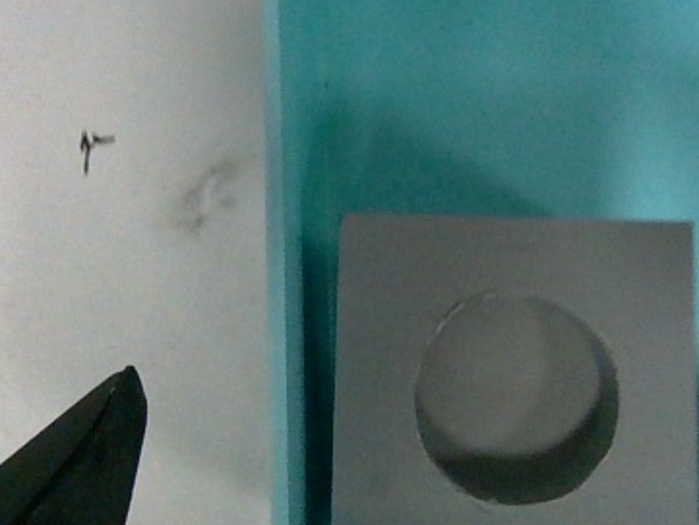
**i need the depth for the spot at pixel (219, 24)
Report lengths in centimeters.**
around 27.7 cm

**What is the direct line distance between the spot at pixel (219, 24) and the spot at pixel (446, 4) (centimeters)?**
around 8.2 cm

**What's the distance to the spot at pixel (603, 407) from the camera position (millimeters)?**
around 190 mm

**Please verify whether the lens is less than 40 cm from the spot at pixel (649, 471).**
yes

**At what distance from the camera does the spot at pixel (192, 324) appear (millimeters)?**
around 271 mm

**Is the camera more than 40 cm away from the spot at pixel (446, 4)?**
no

